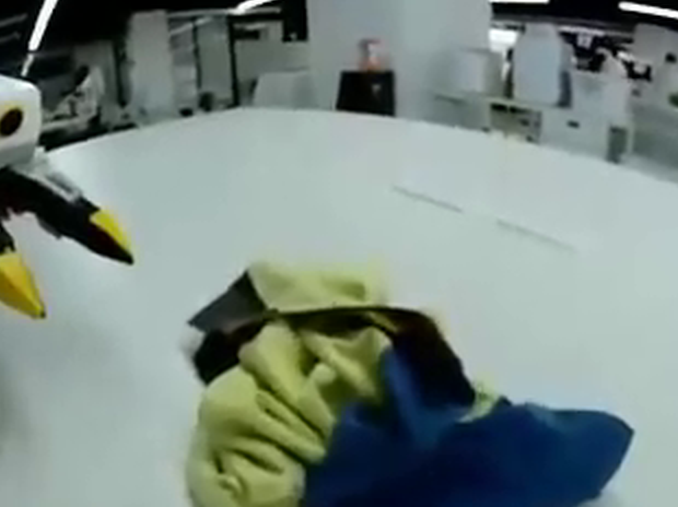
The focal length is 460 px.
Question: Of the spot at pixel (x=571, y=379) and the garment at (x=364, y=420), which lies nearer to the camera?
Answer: The closer one is the garment at (x=364, y=420).

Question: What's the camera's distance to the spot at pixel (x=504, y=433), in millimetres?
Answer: Somewhere near 180mm.

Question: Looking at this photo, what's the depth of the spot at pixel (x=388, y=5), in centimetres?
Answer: It's roughly 276.3cm from the lens.

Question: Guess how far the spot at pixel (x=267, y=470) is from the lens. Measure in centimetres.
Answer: Roughly 18.0cm from the viewpoint.

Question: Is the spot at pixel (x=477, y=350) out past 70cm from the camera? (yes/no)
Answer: No.

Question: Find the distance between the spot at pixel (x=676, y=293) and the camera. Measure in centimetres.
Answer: Estimated at 37.1cm.

